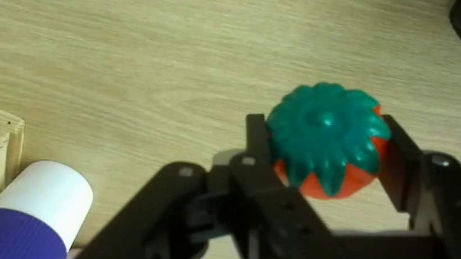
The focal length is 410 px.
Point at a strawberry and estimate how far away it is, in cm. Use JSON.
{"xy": [328, 129], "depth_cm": 14.3}
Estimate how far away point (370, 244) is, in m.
0.093
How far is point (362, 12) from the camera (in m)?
0.262
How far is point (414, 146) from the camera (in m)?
0.138
